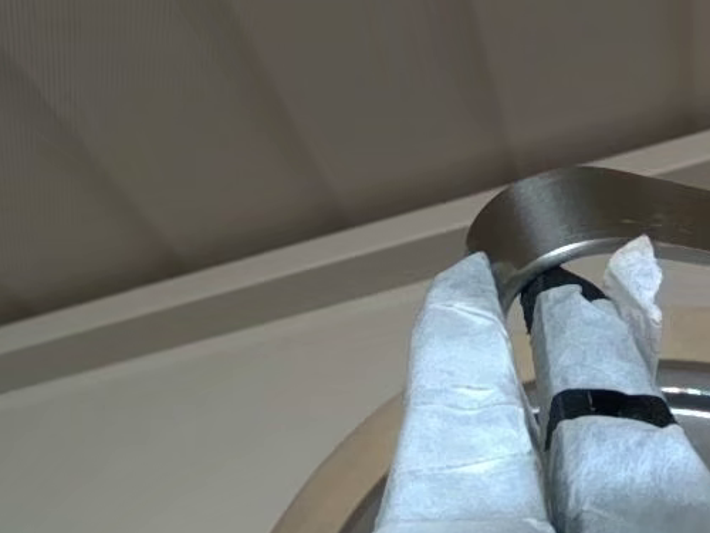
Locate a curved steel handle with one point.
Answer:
(609, 221)

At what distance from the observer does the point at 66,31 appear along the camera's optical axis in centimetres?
32.4

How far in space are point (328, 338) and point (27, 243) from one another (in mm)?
132

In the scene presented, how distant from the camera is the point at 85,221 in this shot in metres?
0.392

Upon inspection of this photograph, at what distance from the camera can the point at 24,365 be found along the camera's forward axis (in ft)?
1.364

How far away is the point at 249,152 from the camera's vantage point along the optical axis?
369 mm

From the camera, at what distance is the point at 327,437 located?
14.29 inches

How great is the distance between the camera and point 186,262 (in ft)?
1.356

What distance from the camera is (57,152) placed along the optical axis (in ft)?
1.194

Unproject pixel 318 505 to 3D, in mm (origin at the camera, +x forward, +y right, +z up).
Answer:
(337, -13, -88)

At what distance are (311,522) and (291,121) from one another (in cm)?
15.1

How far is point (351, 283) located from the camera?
0.387m

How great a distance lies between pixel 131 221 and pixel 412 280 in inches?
4.69

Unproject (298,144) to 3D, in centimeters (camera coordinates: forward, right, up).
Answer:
(36.8, -2.1, 4.7)

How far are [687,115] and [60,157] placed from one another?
0.248 meters

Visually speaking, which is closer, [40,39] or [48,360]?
[40,39]
